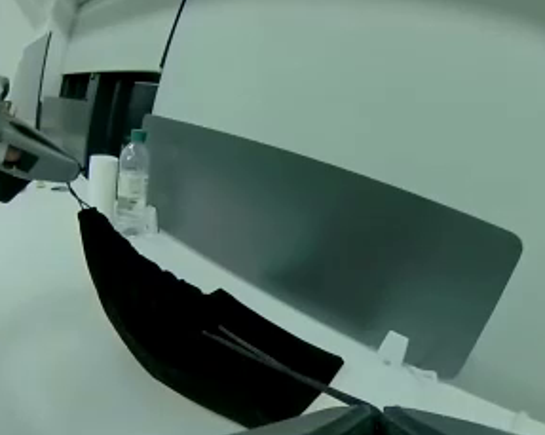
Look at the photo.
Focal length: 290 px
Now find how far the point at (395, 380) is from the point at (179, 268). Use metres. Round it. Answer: It comes to 0.44 m.
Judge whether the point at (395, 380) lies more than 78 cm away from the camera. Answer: no
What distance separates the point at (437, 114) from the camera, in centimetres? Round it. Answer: I'd estimate 53 cm.
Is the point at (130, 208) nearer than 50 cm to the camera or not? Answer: no
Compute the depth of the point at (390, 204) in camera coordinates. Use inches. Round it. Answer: It's 14 in away.
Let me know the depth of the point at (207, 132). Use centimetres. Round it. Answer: Maybe 56 cm.
